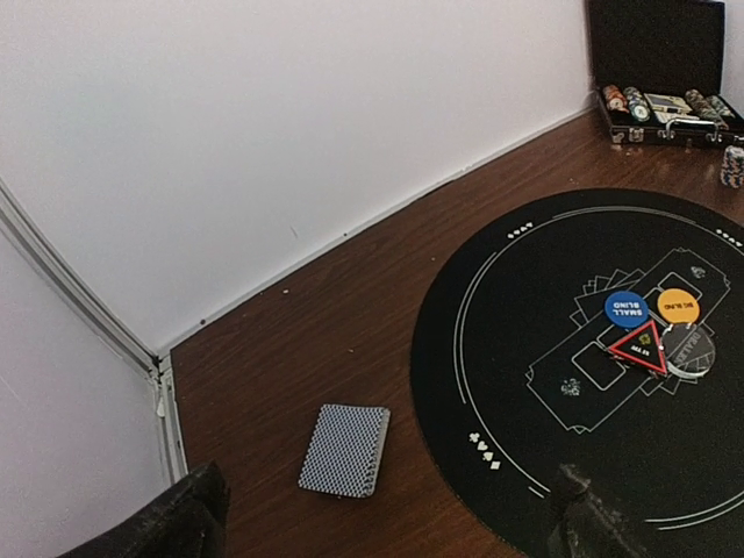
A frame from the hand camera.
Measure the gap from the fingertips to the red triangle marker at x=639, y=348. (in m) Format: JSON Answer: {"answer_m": 0.331}
